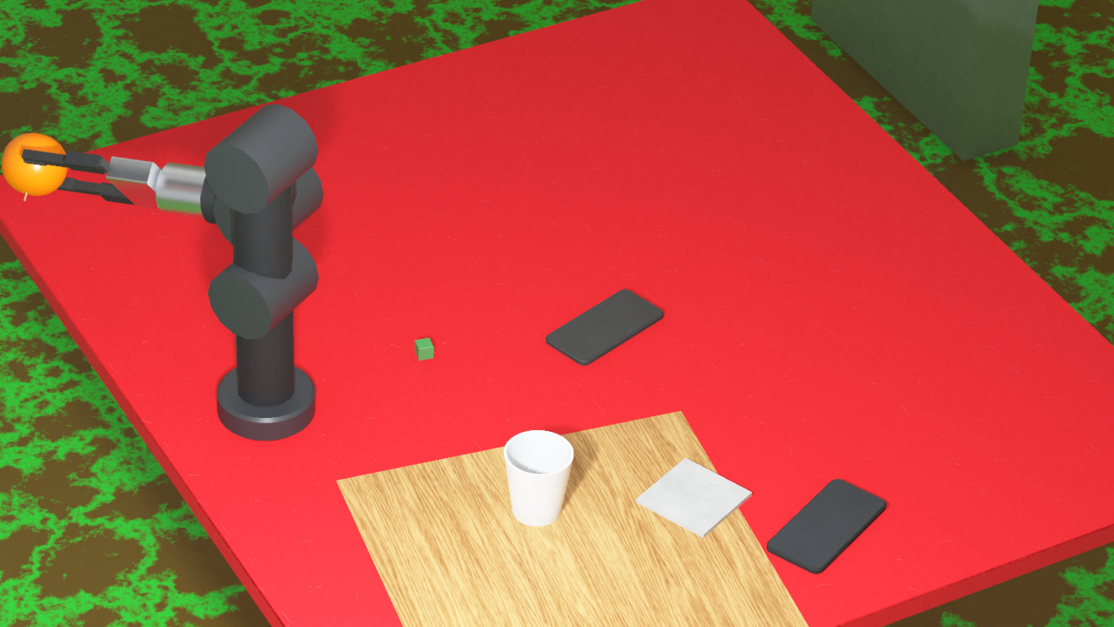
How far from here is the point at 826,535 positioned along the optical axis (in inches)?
153.55

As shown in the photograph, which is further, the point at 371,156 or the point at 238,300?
the point at 371,156

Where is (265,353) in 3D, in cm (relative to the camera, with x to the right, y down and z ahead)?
(-33.8, 4.6, 395.5)

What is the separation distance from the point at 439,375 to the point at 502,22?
1849mm

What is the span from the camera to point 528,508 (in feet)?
12.752

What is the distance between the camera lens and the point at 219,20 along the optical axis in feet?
19.185

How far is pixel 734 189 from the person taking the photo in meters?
4.441

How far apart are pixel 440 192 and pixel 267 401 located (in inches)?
20.65

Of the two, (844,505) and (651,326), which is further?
(651,326)

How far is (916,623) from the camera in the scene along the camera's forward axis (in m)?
4.716

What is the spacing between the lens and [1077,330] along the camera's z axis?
423.1cm

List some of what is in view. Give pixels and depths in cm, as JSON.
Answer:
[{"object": "tile", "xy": [694, 497], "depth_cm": 394.7}]

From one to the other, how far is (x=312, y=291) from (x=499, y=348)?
11.97 inches

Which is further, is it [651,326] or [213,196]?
[651,326]

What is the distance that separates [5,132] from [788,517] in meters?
2.071

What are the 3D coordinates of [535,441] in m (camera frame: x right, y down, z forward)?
(-0.024, 0.147, 3.911)

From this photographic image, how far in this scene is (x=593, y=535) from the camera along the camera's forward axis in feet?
12.788

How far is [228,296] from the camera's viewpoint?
3.905 meters
